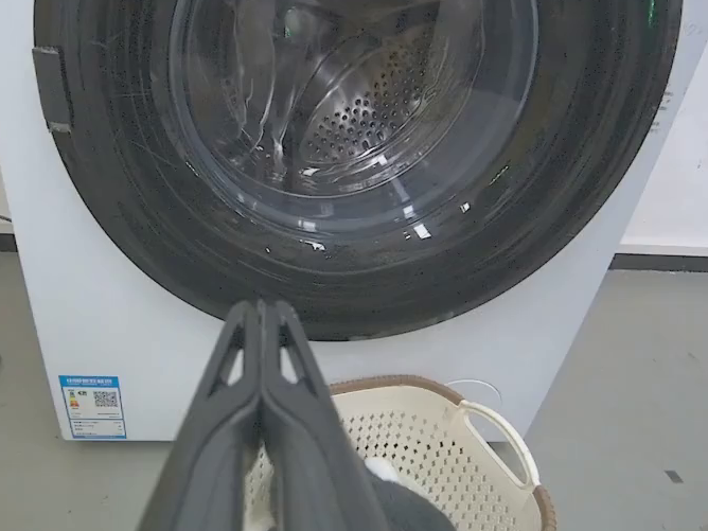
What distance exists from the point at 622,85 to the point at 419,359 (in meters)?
0.335

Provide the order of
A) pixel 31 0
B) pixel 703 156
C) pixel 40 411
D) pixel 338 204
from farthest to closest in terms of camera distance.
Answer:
1. pixel 703 156
2. pixel 40 411
3. pixel 338 204
4. pixel 31 0

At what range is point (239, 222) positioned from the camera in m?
0.489

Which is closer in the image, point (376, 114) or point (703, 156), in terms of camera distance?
point (376, 114)

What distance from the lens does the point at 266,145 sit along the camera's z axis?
49.8cm

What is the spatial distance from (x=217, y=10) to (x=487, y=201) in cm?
28.9

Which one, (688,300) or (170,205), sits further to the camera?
(688,300)

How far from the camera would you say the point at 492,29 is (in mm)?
468

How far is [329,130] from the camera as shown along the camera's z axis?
504mm

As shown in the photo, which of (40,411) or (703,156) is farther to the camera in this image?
(703,156)

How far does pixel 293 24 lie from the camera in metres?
0.448

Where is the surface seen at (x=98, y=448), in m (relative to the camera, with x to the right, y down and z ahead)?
(-0.338, 0.244, 0.634)

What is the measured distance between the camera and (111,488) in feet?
1.938

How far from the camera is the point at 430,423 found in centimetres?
62.4

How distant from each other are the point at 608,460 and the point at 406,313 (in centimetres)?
45.1

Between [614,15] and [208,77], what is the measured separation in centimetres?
32.5

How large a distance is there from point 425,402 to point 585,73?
1.228 feet

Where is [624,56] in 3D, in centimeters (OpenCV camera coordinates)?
(20.8, -16.2, 43.6)

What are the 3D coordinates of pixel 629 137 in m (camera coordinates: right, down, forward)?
(0.224, -0.105, 0.464)

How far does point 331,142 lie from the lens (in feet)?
1.673

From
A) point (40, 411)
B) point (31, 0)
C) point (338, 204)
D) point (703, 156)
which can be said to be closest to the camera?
point (31, 0)

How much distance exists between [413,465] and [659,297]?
80.8 cm

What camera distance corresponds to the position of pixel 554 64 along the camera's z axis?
0.455 metres
